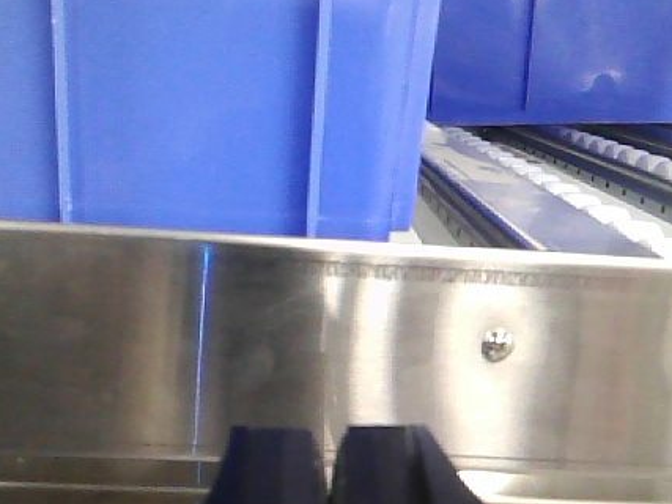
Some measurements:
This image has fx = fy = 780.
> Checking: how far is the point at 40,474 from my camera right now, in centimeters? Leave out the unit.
23.2
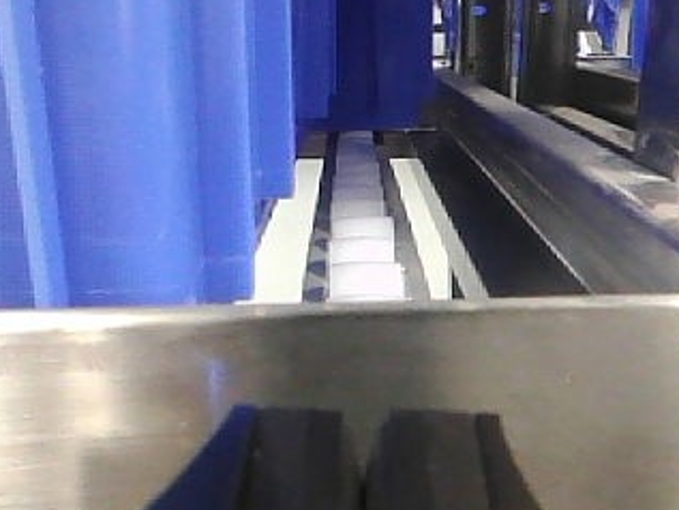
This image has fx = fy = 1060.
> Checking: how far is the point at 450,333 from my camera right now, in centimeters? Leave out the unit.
18.7
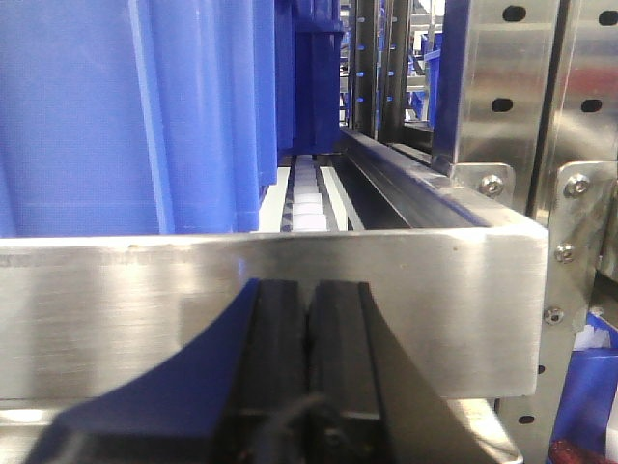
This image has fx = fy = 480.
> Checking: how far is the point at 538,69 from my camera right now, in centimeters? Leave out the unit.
27.5
